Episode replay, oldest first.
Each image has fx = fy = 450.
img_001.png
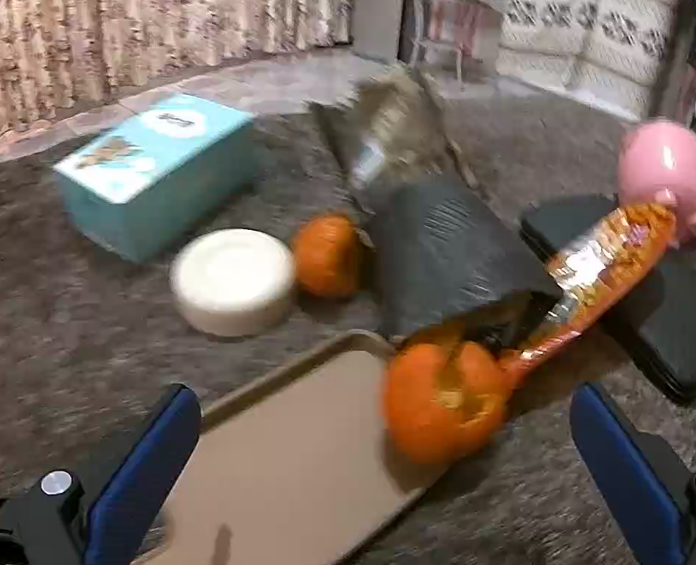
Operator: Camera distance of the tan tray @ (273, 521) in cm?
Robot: 14.1 cm, roughly.
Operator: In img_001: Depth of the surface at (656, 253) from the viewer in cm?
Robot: Its depth is about 18.6 cm.
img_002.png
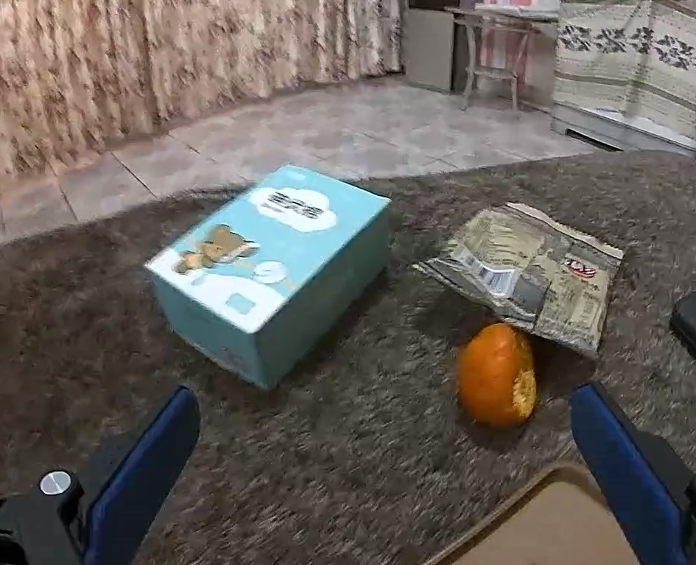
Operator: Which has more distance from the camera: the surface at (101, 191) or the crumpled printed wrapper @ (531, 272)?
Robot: It would be the surface at (101, 191).
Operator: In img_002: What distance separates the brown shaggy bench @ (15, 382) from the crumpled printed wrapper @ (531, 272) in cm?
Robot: Estimated: 28.7 cm.
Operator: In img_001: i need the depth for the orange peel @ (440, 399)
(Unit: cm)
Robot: 14.0 cm, roughly.
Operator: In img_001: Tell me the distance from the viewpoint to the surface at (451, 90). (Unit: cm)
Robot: 215.3 cm, roughly.
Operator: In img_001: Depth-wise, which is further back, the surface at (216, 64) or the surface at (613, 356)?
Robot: The surface at (216, 64) is further away.
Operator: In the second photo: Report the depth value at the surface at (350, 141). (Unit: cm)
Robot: 187.3 cm or so.
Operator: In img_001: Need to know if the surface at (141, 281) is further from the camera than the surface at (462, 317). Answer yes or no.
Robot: yes
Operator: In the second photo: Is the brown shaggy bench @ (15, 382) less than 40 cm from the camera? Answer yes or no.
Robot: yes
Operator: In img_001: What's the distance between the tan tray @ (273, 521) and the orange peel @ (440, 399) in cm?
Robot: They're about 7.2 cm apart.
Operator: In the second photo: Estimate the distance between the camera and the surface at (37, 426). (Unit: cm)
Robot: That's 18.1 cm.
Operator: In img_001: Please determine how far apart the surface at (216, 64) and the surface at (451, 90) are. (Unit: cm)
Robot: About 131.8 cm apart.
